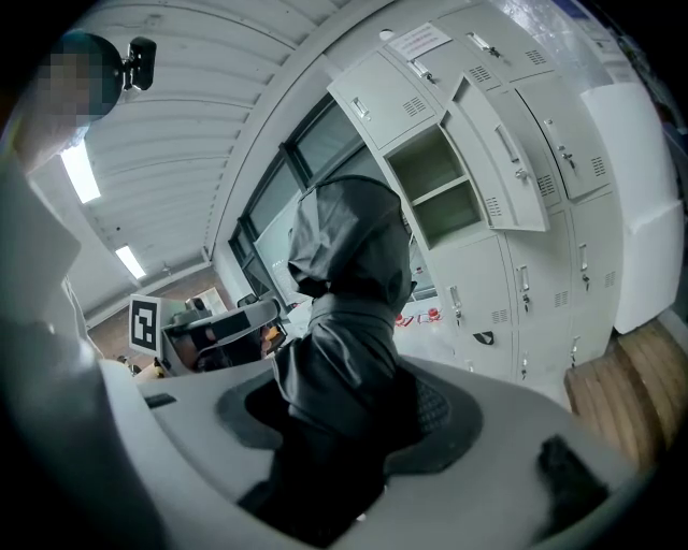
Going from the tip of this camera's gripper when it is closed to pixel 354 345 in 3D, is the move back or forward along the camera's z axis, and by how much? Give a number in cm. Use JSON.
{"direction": "back", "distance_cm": 3.1}

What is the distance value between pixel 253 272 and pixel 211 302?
1475 millimetres

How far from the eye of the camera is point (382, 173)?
1.255 m

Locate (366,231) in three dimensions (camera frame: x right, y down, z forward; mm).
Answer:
(12, -24, 89)

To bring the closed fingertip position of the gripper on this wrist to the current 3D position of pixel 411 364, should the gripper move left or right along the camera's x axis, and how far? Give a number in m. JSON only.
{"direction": "right", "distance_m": 0.046}

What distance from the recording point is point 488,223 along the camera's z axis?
1.457 feet

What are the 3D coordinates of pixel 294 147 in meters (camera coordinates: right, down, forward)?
(-0.609, -1.529, 1.627)

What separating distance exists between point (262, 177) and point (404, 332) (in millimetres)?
2581

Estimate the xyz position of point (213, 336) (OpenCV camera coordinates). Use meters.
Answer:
(-0.139, 0.067, 0.139)

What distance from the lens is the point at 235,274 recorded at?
3.106m

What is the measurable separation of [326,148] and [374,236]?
6.154 feet

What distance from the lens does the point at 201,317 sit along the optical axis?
0.566 feet

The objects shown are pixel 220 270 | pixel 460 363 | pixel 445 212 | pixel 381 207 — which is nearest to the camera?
pixel 381 207

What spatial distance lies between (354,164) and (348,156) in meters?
0.097

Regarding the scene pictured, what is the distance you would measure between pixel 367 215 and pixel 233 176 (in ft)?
8.488

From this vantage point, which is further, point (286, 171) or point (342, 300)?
point (286, 171)

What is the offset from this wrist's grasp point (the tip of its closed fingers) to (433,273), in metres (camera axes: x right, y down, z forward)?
(0.379, -0.055, 0.520)

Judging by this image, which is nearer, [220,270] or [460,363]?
[460,363]

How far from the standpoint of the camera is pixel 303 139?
60.32 inches

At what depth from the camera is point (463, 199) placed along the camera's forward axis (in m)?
0.749

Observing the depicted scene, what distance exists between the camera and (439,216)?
0.861m

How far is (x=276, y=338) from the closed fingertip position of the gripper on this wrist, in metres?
2.340

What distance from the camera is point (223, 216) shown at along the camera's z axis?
7.799ft

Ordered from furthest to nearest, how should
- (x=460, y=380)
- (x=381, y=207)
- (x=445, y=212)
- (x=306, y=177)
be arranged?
(x=306, y=177) → (x=445, y=212) → (x=381, y=207) → (x=460, y=380)

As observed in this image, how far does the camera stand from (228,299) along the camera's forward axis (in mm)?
3459

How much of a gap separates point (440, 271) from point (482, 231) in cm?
22.3

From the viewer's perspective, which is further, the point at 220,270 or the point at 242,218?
the point at 220,270
